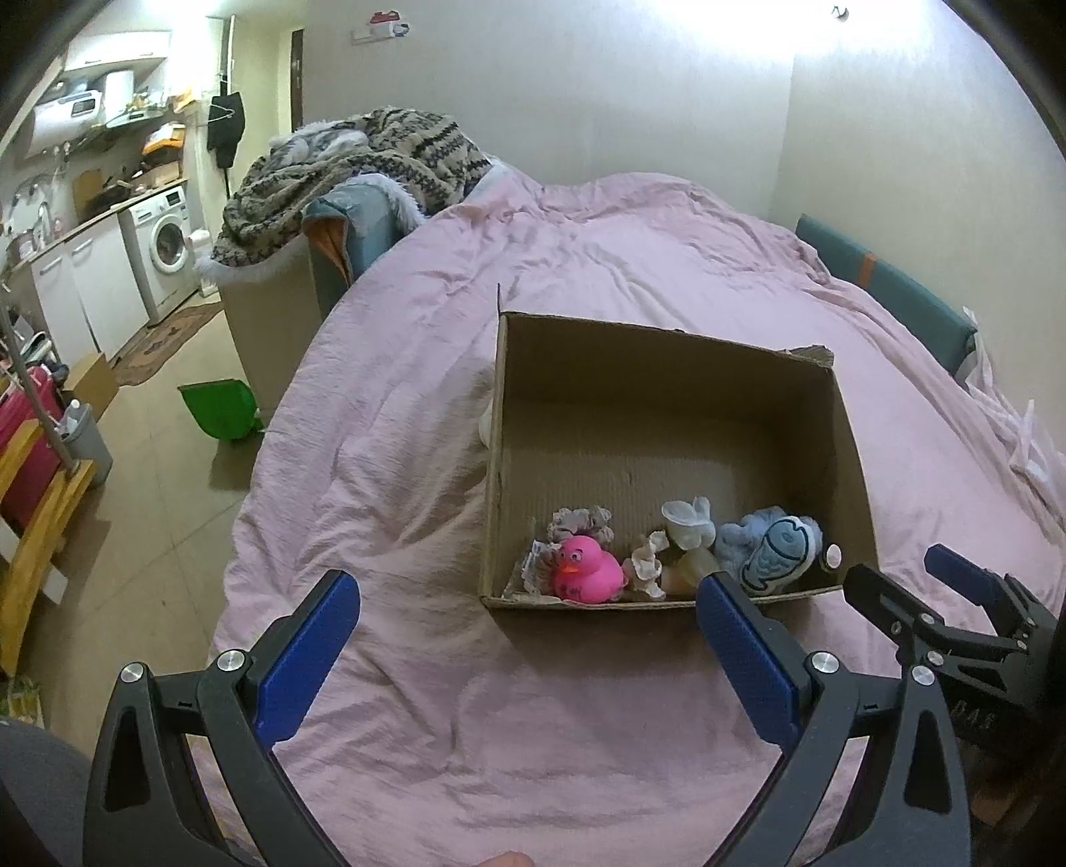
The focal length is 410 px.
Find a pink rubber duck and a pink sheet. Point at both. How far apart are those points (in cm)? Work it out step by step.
Pink rubber duck: at (590, 576), depth: about 24.4 cm
Pink sheet: at (460, 735), depth: about 20.5 cm
Difference in the image plane: about 12.5 cm
Depth difference = 24.4 - 20.5 = 3.9 cm
Distance = sqrt(difference in the image plane^2 + depth difference^2) = sqrt(12.5^2 + 3.9^2) = 13.1 cm
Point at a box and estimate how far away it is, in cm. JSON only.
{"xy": [627, 419], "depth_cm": 35.9}
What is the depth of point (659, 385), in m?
0.328
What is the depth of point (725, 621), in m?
0.088
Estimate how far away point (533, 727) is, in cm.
21.3
